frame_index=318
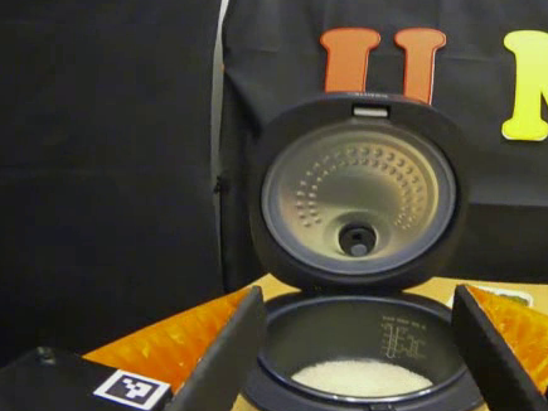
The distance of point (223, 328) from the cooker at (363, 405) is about 19.3 centimeters.
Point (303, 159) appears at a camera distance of 39.9 centimeters.
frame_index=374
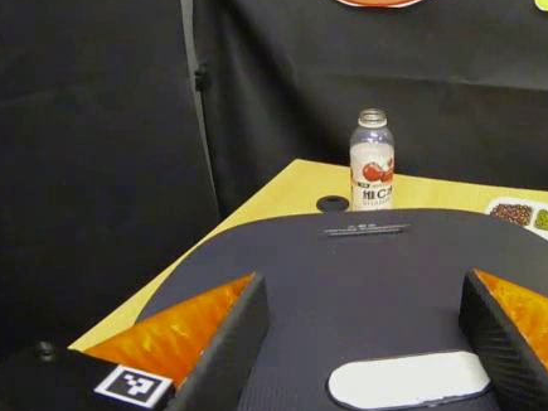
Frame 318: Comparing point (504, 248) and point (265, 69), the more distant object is point (265, 69).
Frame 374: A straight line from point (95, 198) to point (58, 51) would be 36.8 centimeters long.
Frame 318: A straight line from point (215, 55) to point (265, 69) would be 17.1 centimeters long.
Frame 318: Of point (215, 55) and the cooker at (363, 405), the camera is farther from point (215, 55).
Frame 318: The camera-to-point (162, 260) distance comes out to 106.9 centimeters.
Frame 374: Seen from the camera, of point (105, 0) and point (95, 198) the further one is point (95, 198).
